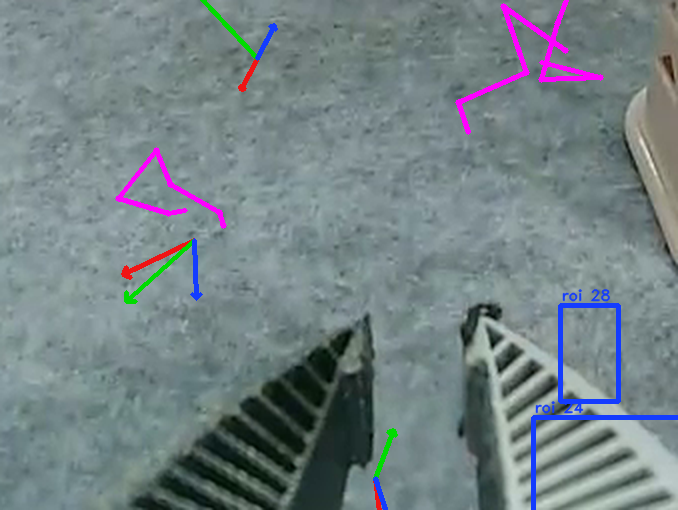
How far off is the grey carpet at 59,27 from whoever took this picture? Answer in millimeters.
284 millimetres or so.
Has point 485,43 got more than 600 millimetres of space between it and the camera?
no
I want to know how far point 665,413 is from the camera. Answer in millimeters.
It's roughly 186 millimetres from the lens.
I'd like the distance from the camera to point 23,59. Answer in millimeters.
277 millimetres from the camera.
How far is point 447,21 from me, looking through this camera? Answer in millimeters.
The depth is 265 millimetres.
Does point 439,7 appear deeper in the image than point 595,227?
yes
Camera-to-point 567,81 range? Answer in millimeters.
244 millimetres, roughly.
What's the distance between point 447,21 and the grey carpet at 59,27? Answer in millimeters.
121 millimetres
